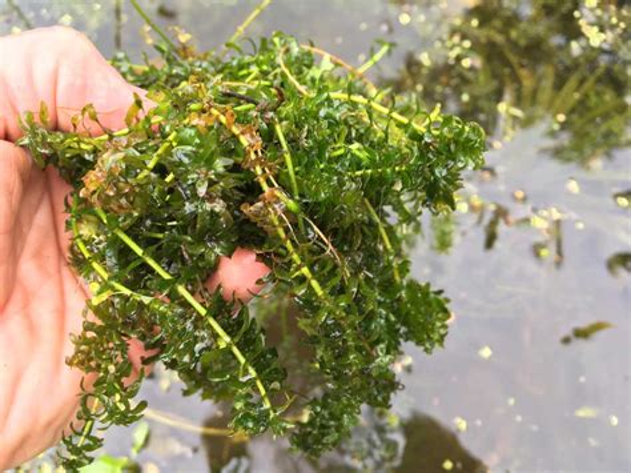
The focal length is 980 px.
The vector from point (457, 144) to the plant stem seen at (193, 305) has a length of nine centimetres.
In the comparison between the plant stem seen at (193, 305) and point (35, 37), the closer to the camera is the plant stem seen at (193, 305).
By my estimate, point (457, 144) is thirty centimetres from the camera.
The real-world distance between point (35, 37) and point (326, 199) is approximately thirteen centimetres.
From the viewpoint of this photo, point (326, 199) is twenty-nine centimetres away.
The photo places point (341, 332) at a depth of thirty-two centimetres.
